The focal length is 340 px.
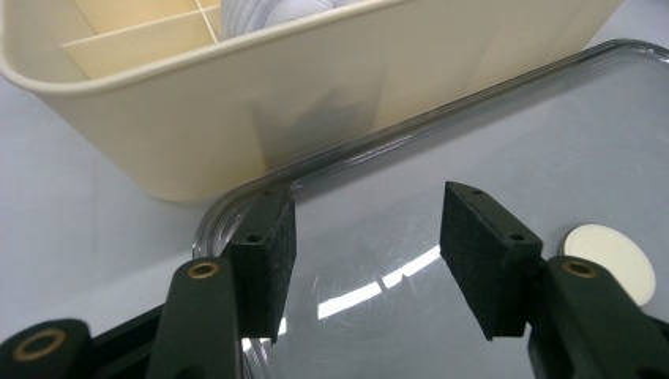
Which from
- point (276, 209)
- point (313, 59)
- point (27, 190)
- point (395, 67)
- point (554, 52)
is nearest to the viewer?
point (276, 209)

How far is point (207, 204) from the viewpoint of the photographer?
0.508 ft

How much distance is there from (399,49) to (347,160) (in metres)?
0.058

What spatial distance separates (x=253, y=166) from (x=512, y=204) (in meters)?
0.120

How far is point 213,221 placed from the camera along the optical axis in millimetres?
150

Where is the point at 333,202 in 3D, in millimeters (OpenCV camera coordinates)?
(-1, 6, 158)

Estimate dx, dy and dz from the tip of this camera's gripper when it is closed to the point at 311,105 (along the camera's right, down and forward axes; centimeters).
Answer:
(-1.9, -4.1, 2.1)

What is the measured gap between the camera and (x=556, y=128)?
184mm

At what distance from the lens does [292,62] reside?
11.2 centimetres

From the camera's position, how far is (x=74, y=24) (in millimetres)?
162

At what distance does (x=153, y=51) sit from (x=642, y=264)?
22.7 centimetres

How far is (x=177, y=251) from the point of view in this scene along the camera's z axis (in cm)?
14.5

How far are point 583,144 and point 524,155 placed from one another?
0.035 m

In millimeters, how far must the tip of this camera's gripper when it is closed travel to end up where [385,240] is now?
40

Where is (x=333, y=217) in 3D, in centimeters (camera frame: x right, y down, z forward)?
(-0.1, 1.2, 15.4)

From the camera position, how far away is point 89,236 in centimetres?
14.8

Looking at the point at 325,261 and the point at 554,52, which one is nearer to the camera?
the point at 325,261

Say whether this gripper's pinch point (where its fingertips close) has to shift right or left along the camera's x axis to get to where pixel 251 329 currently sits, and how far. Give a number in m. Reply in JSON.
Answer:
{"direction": "left", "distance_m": 0.027}

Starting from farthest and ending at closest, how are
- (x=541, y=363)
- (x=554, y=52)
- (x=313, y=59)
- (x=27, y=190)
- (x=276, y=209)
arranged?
1. (x=554, y=52)
2. (x=27, y=190)
3. (x=313, y=59)
4. (x=276, y=209)
5. (x=541, y=363)

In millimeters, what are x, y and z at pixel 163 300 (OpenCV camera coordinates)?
(-68, 44, 134)

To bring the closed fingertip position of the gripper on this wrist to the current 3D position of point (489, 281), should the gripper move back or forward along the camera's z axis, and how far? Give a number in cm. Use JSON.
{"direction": "back", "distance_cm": 3.8}

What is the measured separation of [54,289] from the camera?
13.6 centimetres

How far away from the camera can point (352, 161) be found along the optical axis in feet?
0.555

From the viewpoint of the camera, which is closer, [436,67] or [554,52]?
[436,67]

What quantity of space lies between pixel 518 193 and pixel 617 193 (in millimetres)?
49

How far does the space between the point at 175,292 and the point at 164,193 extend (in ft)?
0.319

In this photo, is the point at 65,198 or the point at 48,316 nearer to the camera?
the point at 48,316
